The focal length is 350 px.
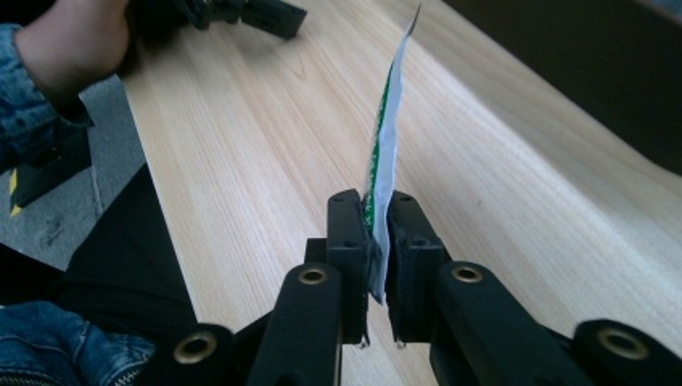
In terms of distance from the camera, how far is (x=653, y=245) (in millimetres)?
147

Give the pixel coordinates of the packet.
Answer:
[386,148]

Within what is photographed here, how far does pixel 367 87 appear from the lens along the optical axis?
219 millimetres

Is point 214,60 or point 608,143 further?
point 214,60

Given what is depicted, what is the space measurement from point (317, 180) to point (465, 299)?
14.7 cm

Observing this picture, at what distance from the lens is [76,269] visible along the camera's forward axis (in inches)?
12.71

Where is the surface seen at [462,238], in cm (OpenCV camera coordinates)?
(5.9, 2.2, 16.9)

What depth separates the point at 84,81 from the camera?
26.7 cm

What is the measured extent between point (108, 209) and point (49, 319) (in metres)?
0.12

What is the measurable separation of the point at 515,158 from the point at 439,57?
80mm

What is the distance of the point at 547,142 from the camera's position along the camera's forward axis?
17.5cm

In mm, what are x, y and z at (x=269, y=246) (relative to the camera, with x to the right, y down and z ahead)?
(-39, 30, 195)

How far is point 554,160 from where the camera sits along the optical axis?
0.17 m

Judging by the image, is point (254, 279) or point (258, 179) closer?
point (254, 279)

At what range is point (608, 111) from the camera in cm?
16.2

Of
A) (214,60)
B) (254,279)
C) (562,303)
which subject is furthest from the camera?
(214,60)

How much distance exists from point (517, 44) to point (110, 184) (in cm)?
127.6

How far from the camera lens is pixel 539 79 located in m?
0.19
